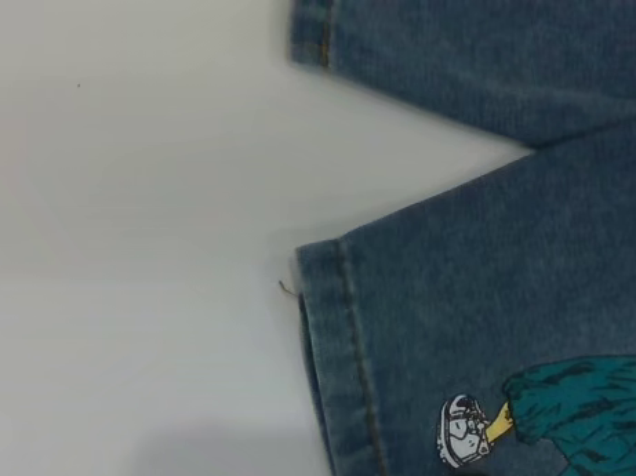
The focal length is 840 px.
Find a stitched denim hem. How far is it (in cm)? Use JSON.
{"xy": [340, 380], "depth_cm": 28.8}
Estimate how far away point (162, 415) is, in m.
0.285
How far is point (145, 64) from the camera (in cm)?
31.5
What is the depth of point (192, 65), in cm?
31.7
